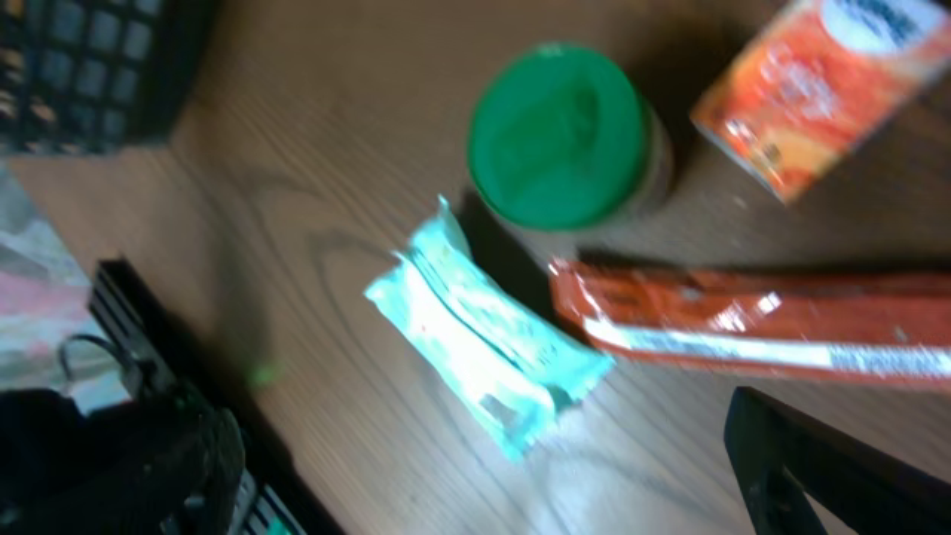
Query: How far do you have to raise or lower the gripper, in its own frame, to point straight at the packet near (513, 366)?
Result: 7.7 centimeters down
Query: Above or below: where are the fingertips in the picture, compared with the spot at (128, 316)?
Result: Below
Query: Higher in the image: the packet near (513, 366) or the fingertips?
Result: The packet near (513, 366)
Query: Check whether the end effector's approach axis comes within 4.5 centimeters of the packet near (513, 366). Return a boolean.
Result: False
